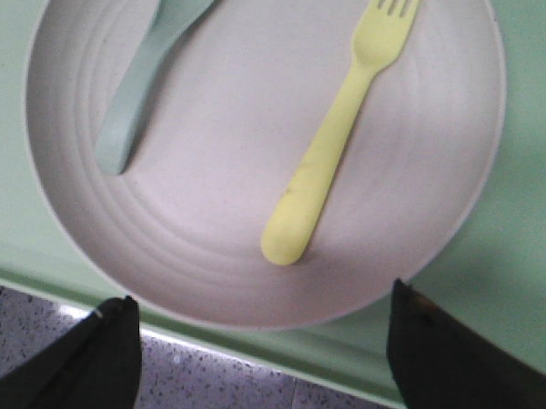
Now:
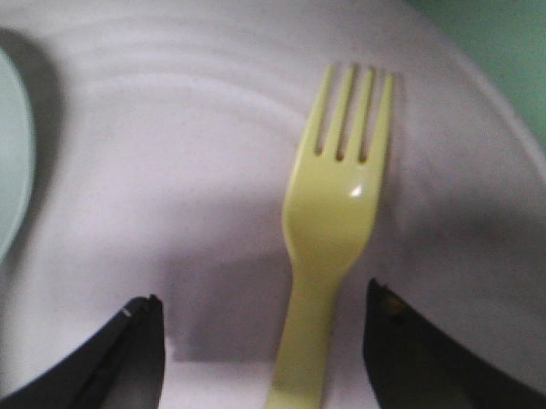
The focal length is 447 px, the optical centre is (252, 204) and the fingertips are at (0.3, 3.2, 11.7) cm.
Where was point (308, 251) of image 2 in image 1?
[361, 56]
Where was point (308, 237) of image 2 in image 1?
[363, 49]
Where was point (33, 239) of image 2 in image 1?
[204, 25]
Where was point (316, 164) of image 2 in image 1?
[376, 14]
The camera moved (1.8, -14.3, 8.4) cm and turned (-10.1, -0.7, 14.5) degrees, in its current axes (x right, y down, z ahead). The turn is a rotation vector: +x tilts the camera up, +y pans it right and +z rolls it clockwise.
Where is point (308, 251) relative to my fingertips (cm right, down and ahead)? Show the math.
In image 1: (361, 56)
Lens distortion: small
With the camera's turn undone = (361, 56) rotated by (10.1, 0.7, -14.5) degrees = (322, -64)
Disparity in y = -64 - 251 = -315 px
Pixels from centre = -64 - 204 = -268 px
Depth = (focal length * move down - pixels from centre * move ahead) / disparity = (447 * (-14.3) - (-268) * 8.4) / (-315) = (-6392.1 - (-2251.2)) / (-315) = -4140.9 / (-315) = 13.1 cm
Right of the camera = (x - centre x) * depth / focal length = (308 - 252) * 13.1 / 447 = 1.6 cm
Down from the camera = (y - centre y) * depth / focal length = (251 - 204) * 13.1 / 447 = 1.4 cm
Offset = (right, down, depth) - fingertips = (1.6, 1.4, 13.1) - (0.3, 3.2, 11.7) = (1.3, -1.8, 1.4) cm
Between the fingers? no
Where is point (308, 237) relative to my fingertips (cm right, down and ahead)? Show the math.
In image 1: (363, 49)
Lens distortion: small
With the camera's turn undone = (363, 49) rotated by (10.1, 0.7, -14.5) degrees = (322, -73)
Disparity in y = -73 - 237 = -310 px
Pixels from centre = -73 - 204 = -277 px
Depth = (focal length * move down - pixels from centre * move ahead) / disparity = (447 * (-14.3) - (-277) * 8.4) / (-310) = (-6392.1 - (-2326.8)) / (-310) = -4065.3 / (-310) = 13.1 cm
Right of the camera = (x - centre x) * depth / focal length = (308 - 252) * 13.1 / 447 = 1.6 cm
Down from the camera = (y - centre y) * depth / focal length = (237 - 204) * 13.1 / 447 = 1.0 cm
Offset = (right, down, depth) - fingertips = (1.6, 1.0, 13.1) - (0.3, 3.2, 11.7) = (1.3, -2.2, 1.4) cm
Between the fingers? no
